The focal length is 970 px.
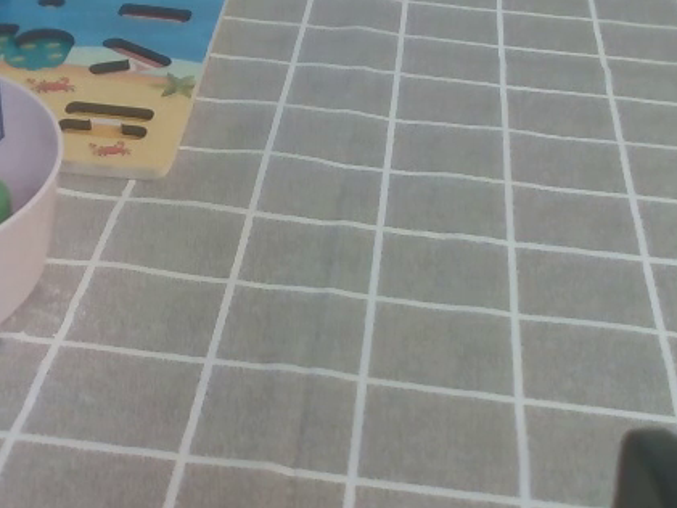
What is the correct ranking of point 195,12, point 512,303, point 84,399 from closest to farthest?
point 84,399 < point 512,303 < point 195,12

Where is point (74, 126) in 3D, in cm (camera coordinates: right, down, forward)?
(-11.1, -5.4, 41.1)

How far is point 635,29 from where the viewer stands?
50.7 centimetres

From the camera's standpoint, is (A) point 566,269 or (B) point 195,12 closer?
(A) point 566,269

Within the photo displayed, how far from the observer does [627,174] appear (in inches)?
15.91

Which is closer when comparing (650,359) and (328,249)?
(650,359)

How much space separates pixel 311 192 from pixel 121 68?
0.406 feet

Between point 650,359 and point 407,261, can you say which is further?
point 407,261

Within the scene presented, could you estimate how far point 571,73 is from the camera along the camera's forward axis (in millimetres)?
471

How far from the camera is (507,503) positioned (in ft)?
0.886

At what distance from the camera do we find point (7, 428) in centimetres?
28.8

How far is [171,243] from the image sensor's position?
0.361 meters

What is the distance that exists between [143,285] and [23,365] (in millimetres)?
53

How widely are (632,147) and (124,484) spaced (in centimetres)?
26.1

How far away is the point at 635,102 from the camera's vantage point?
1.477 ft

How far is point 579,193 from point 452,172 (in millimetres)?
51

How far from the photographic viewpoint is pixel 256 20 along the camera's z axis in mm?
501

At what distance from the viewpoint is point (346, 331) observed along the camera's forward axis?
0.325 meters

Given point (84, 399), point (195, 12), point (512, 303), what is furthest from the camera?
point (195, 12)

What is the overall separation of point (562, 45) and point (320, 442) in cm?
28.5

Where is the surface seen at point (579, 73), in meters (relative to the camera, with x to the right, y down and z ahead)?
(0.114, -0.085, 0.471)

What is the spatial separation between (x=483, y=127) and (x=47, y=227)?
197mm

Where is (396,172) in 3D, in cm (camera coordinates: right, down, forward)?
(2.4, -3.3, 40.2)
